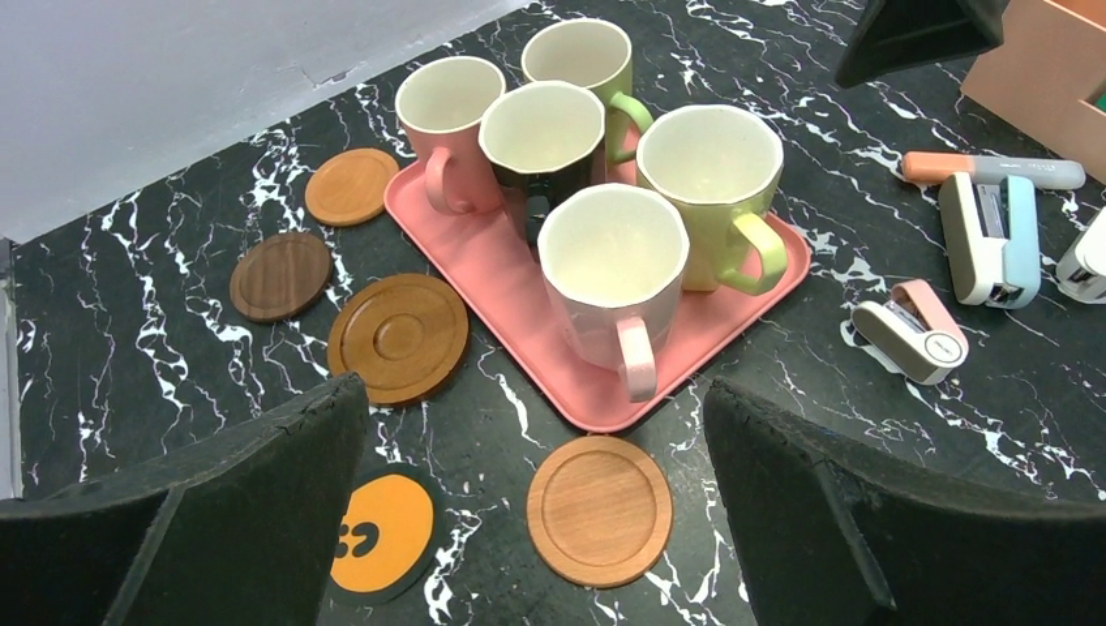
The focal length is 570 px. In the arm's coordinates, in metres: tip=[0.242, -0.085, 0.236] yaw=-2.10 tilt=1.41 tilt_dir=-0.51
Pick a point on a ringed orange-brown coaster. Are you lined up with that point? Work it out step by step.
Ringed orange-brown coaster: at (600, 496)
Going straight down, the gripper lands at: (582, 532)
Gap right in the image ≈ 0.012 m
Gap up in the image ≈ 0.022 m
Image right, in the arm's axes = (cos(yaw), sin(yaw)) = (cos(-2.10), sin(-2.10)) = (-0.505, -0.863)
Image up, in the arm's axes = (-sin(yaw), cos(yaw)) = (0.863, -0.505)
Move = gap right × image right + gap up × image up = 0.012 × (-0.505, -0.863) + 0.022 × (0.863, -0.505) = (0.013, -0.021) m
Goal = tip + move = (0.242, -0.085) + (0.013, -0.021) = (0.255, -0.106) m
Length of the move = √(0.013² + (-0.021)²) = 0.025 m
Lined up (within 0.02 m)? 0.025 ≥ 0.02, so no
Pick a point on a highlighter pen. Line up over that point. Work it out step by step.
Highlighter pen: at (927, 166)
Going straight down, the gripper lands at: (582, 532)
Gap right in the image ≈ 0.271 m
Gap up in the image ≈ 0.254 m
Image right, in the arm's axes = (cos(yaw), sin(yaw)) = (cos(-2.10), sin(-2.10)) = (-0.505, -0.863)
Image up, in the arm's axes = (-sin(yaw), cos(yaw)) = (0.863, -0.505)
Move = gap right × image right + gap up × image up = 0.271 × (-0.505, -0.863) + 0.254 × (0.863, -0.505) = (0.082, -0.362) m
Goal = tip + move = (0.242, -0.085) + (0.082, -0.362) = (0.324, -0.447) m
Length of the move = √(0.082² + (-0.362)²) = 0.371 m
Lined up before the move (within 0.02 m)? 0.371 ≥ 0.02, so no
